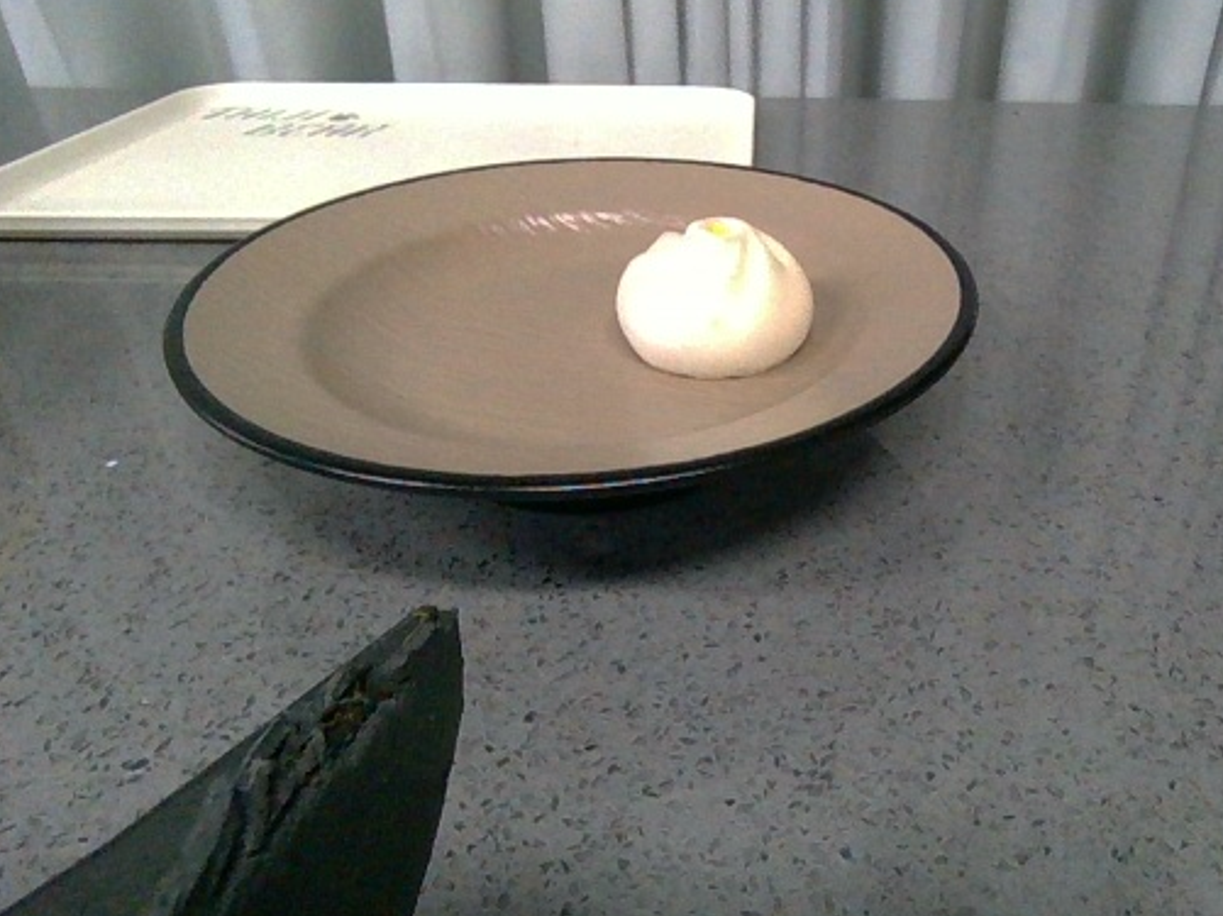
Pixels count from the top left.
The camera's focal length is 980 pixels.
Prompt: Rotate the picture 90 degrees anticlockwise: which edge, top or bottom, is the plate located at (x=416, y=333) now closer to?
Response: Bottom.

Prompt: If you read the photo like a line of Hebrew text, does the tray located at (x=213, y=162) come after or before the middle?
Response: After.

